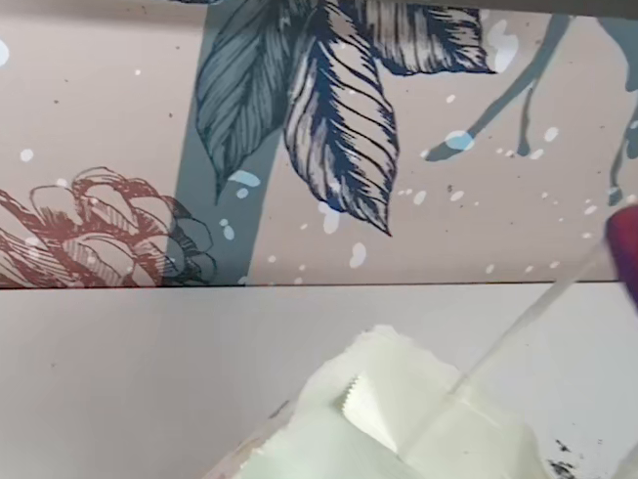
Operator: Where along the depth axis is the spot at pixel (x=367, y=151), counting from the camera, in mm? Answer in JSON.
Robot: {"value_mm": 630}
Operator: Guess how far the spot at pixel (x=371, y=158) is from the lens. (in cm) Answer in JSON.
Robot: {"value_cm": 63.8}
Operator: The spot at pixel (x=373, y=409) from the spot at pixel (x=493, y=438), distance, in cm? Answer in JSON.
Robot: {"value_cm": 5.5}
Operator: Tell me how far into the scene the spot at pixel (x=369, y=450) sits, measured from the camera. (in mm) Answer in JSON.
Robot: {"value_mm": 331}
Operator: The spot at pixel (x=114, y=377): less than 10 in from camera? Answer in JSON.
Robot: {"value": false}
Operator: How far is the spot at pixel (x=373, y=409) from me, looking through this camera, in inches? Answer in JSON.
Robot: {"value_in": 12.8}
